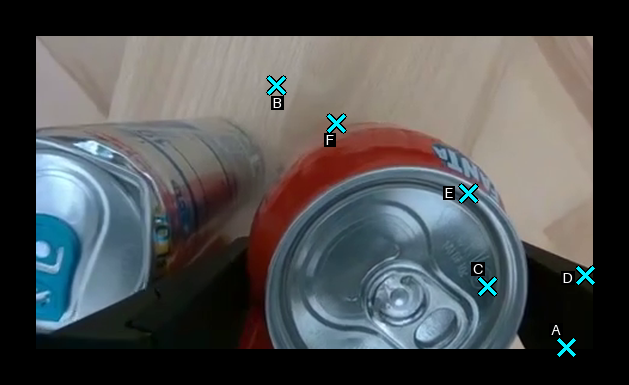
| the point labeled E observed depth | 7.9 cm |
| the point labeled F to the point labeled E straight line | 14.0 cm |
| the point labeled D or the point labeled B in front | the point labeled D |
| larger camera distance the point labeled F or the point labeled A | the point labeled F |
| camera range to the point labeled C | 8.3 cm |
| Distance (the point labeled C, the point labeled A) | 1.9 cm |
